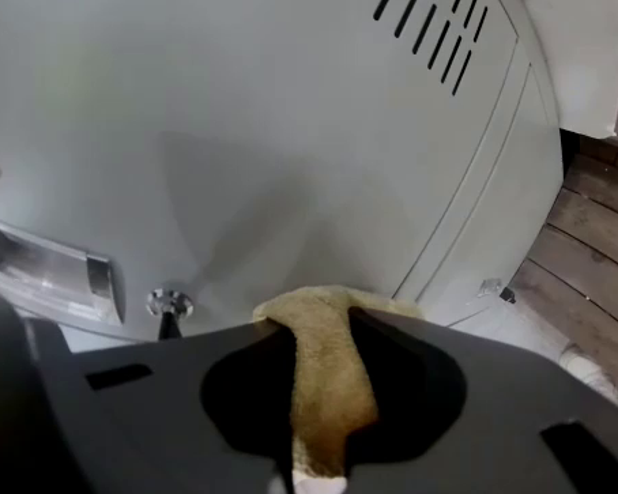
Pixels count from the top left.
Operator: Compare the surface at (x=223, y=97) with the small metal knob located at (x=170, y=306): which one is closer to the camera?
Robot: the surface at (x=223, y=97)
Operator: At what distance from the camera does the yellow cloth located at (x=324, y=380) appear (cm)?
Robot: roughly 9.5 cm
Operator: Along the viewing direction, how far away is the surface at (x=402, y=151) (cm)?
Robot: roughly 8.0 cm
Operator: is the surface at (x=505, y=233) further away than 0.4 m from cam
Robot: no
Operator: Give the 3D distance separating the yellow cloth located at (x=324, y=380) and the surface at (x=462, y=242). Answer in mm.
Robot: roughly 143 mm
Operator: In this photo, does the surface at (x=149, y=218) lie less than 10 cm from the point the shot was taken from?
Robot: yes
